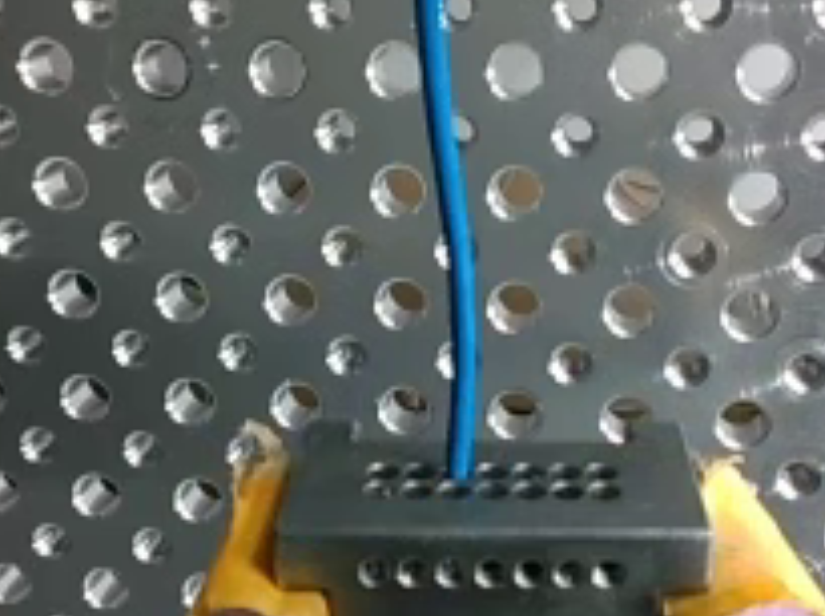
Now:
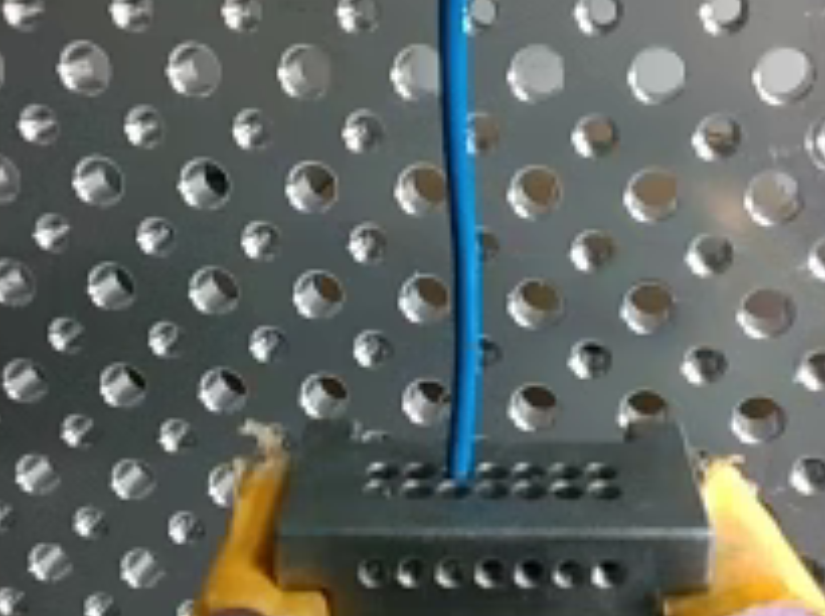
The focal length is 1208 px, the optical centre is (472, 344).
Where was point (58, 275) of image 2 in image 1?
[17, 283]
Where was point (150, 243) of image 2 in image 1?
[114, 248]
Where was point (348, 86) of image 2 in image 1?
[320, 84]
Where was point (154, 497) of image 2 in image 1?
[118, 513]
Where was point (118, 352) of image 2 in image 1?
[80, 362]
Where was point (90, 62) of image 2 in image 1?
[51, 60]
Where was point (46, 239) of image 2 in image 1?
[4, 245]
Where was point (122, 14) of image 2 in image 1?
[85, 10]
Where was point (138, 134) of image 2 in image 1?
[102, 135]
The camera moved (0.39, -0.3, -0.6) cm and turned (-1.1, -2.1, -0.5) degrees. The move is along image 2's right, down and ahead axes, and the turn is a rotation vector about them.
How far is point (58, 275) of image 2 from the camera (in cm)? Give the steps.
Same point in image 1: (17, 283)
Lens distortion: small
Without the rotation = (17, 283) rotated by (1.1, 2.1, 0.5) degrees = (67, 257)
Parallax in y = 257 - 275 = -18 px
Pixels from centre = 257 - 344 = -87 px
Depth = (focal length * move down - pixels from centre * move ahead) / parallax = (1208 * (-0.3) - (-87) * (-0.6)) / (-18) = (-362.4 - 52.2) / (-18) = -414.6 / (-18) = 23.0 cm
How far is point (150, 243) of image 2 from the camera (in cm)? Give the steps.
Same point in image 1: (114, 248)
Lens distortion: small
Without the rotation = (114, 248) rotated by (1.1, 2.1, 0.5) degrees = (162, 223)
Parallax in y = 223 - 243 = -20 px
Pixels from centre = 223 - 344 = -121 px
Depth = (focal length * move down - pixels from centre * move ahead) / parallax = (1208 * (-0.3) - (-121) * (-0.6)) / (-20) = (-362.4 - 72.6) / (-20) = -435 / (-20) = 21.8 cm
